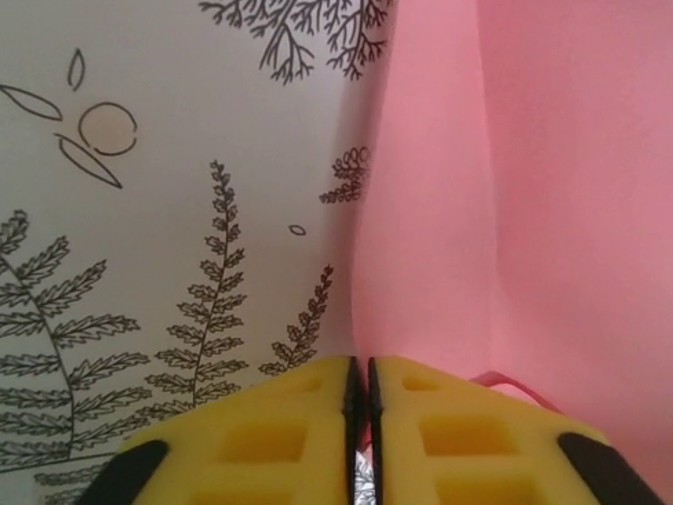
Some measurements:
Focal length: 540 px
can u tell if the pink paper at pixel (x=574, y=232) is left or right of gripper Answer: With respect to the fingers, the pink paper at pixel (x=574, y=232) is located on the right.
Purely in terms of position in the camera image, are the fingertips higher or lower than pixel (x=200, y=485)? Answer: The fingertips are higher in the camera image.
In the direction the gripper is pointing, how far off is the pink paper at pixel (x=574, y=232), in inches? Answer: The axial distance from the jaws to the pink paper at pixel (x=574, y=232) is 0.8 inches.
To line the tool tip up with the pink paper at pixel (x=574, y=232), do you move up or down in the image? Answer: Per the wrist feed, pointing the jaws at the pink paper at pixel (x=574, y=232) needs a move up.
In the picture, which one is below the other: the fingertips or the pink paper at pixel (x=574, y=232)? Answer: The fingertips appear below the pink paper at pixel (x=574, y=232) in the picture.
